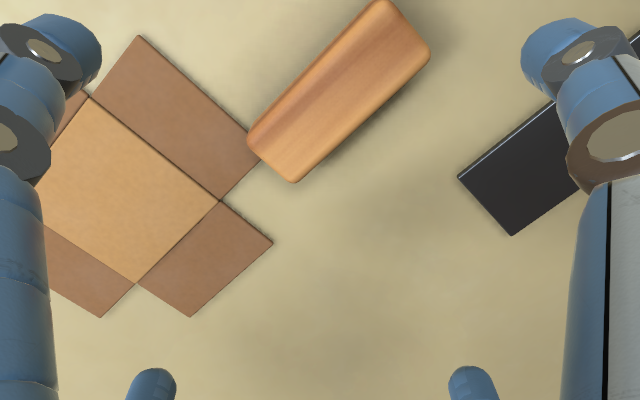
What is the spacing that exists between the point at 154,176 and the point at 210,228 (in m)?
0.062

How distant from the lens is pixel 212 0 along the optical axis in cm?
27.3

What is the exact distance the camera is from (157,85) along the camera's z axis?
29.3 centimetres

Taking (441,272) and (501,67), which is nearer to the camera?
(501,67)

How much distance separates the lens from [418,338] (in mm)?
417

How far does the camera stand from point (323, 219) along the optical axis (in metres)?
0.351

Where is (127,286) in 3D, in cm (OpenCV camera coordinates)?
(-17.5, 7.9, 37.5)

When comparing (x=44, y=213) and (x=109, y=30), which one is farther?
(x=44, y=213)

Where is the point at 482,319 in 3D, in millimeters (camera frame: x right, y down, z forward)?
(160, 118, 407)

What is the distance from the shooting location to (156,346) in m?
0.416

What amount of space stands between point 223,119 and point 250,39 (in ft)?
0.197

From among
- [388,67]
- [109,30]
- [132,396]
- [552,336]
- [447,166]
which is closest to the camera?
[132,396]

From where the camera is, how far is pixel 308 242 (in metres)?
0.362

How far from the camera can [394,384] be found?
44.8cm

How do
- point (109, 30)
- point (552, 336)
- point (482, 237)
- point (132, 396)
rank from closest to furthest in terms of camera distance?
point (132, 396), point (109, 30), point (482, 237), point (552, 336)

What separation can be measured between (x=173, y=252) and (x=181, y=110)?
0.419 ft

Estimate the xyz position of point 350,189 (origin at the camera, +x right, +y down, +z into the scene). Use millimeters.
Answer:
(25, -9, 339)

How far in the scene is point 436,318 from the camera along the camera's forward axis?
405mm

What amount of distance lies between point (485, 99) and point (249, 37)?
6.97 inches

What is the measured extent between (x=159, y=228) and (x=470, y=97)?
0.881 ft

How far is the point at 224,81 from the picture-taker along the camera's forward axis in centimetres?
29.7

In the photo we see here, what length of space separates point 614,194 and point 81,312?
17.36 inches
